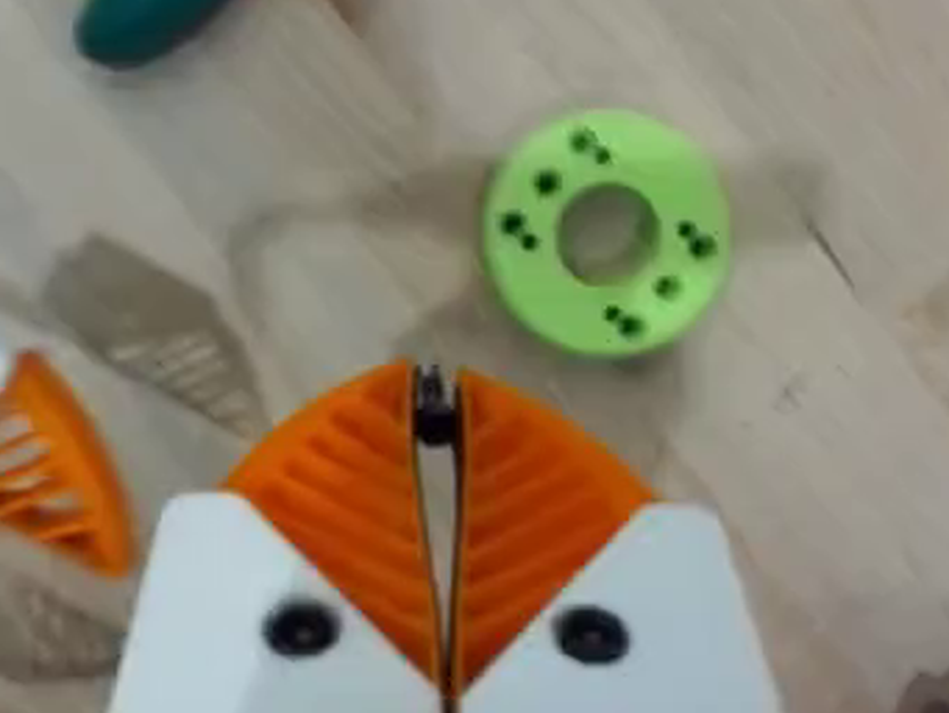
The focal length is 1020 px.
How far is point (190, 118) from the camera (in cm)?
38.2
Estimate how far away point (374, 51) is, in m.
0.375
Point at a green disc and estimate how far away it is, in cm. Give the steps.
Position in the image: (613, 318)
Opposite edges: (482, 232), (727, 232)
Size in pixels = 727 - 482 = 245 px
True size: about 8.8 cm
Depth = focal length * true size / size in pixels = 1020 * 8.8 / 245 = 36.6 cm
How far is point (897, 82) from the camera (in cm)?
37.4
